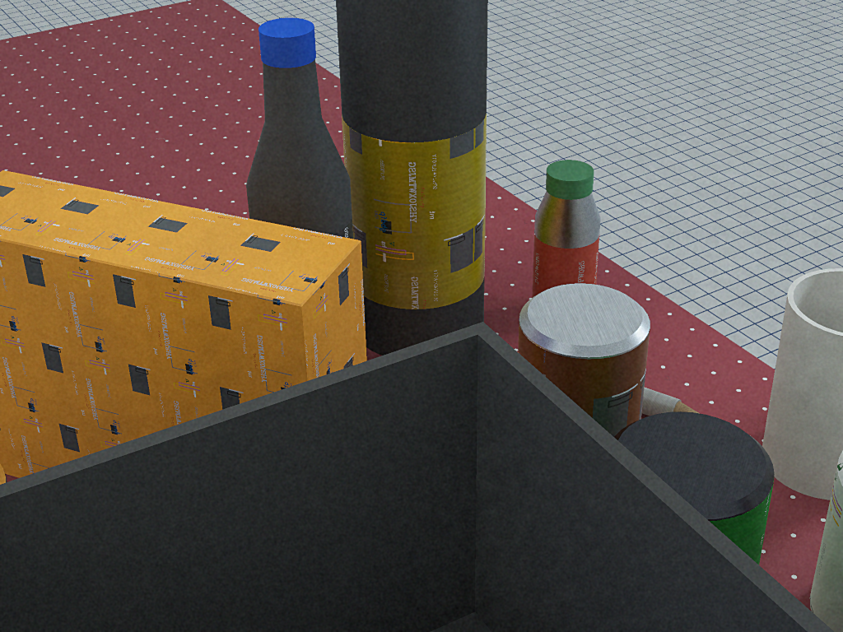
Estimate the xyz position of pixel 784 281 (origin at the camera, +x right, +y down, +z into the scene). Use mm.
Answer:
(736, -71, 2602)

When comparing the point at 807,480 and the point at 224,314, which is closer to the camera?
the point at 224,314

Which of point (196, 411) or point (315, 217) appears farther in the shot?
point (315, 217)

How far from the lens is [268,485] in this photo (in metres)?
0.53

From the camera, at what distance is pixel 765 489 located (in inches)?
21.91

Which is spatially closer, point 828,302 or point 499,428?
point 499,428

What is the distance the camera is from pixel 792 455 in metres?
0.71

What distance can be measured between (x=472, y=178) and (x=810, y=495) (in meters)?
0.27

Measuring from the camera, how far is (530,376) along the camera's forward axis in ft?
1.72

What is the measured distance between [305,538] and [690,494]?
167mm

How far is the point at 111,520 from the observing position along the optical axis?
0.50 metres

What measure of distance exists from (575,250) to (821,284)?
6.48 inches

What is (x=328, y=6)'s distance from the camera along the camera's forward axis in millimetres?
4005

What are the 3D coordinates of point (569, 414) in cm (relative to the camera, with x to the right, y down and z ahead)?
(5.8, 3.8, 50.1)

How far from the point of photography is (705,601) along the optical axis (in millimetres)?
453

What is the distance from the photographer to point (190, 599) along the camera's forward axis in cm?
53.8

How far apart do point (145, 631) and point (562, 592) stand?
17.6 cm
